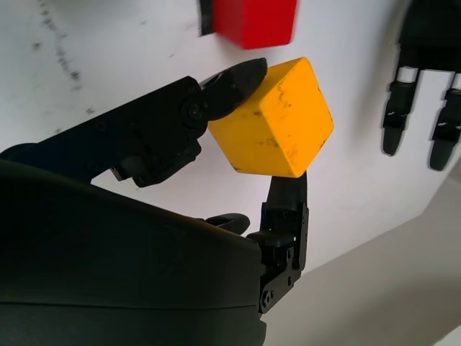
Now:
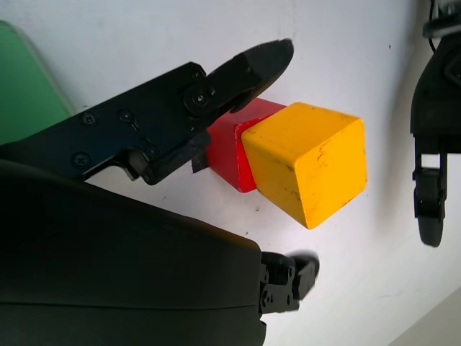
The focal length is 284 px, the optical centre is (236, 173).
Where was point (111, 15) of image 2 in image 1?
out of view
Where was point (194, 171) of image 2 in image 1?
[201, 34]
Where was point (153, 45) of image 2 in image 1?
out of view
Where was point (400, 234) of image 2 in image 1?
[374, 153]
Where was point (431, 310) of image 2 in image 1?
[385, 234]
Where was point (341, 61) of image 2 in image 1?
out of view
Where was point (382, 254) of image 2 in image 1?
[354, 168]
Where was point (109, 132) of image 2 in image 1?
on the gripper
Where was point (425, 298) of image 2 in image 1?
[383, 222]
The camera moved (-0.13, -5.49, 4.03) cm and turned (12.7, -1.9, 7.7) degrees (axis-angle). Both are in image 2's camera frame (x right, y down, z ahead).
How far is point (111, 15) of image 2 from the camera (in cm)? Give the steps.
Same point in image 1: out of view, so can't triangulate
Depth ≈ 15.1 cm
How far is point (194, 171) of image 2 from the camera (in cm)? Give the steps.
Same point in image 1: (201, 34)
Lens distortion: small
Without the rotation = (201, 34) rotated by (-12.7, 1.9, -7.7) degrees = (200, 110)
Disparity in y = 110 - 171 = -61 px
Pixels from centre = 110 - 173 = -63 px
Depth = (focal length × move down - pixels from centre × move ahead) / disparity = (284 × (-5.49) - (-63) × 4.03) / (-61) = (-1559.16 - (-253.89)) / (-61) = -1305.27 / (-61) = 21.4 cm
